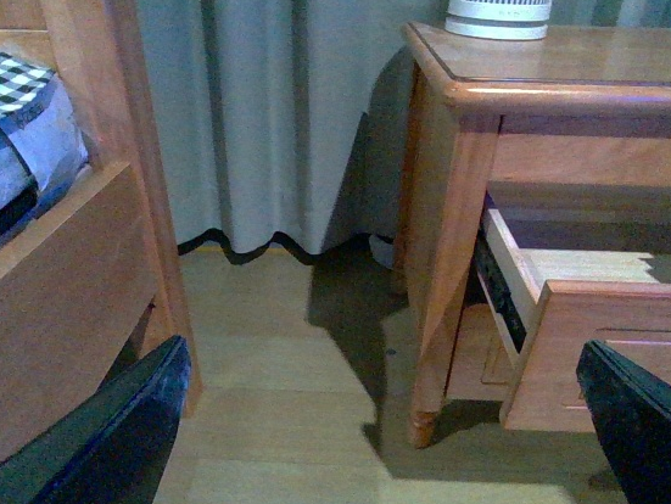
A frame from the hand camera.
What is the true 3D distance from the point at (535, 350) to the point at (373, 270) in metres? A rough figure will do. Answer in a sentence.
=> My estimate is 0.72 m.
How far is the point at (341, 90) to the point at (55, 118) in metres? A rough figure will do. Tell me briefly.
=> Around 0.53 m.
The point at (535, 350) and the point at (236, 233): which one is nearer to the camera? Answer in a sentence.
=> The closer one is the point at (535, 350).
